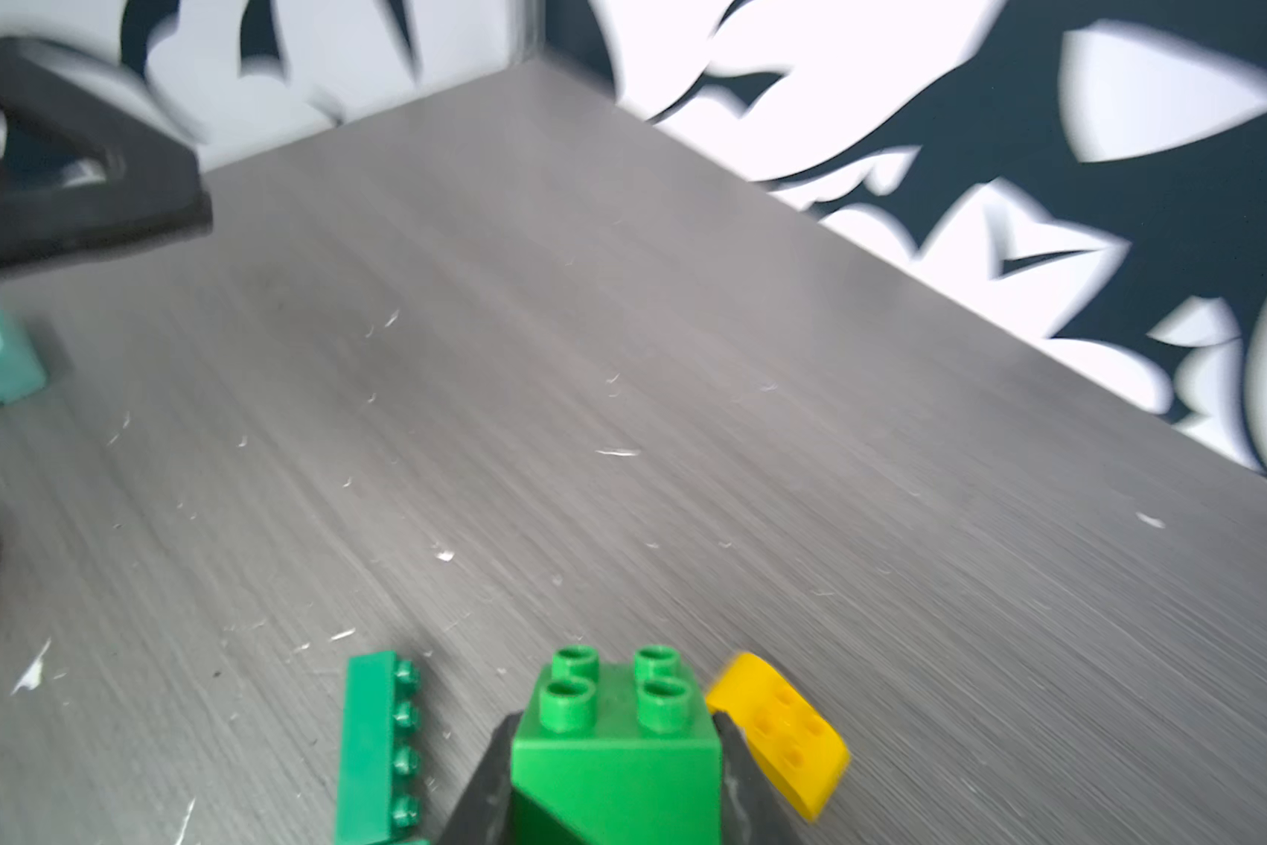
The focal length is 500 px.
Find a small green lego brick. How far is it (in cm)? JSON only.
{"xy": [614, 742], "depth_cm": 7.6}
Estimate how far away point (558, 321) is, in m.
0.374
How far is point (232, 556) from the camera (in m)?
0.258
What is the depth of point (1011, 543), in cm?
31.0
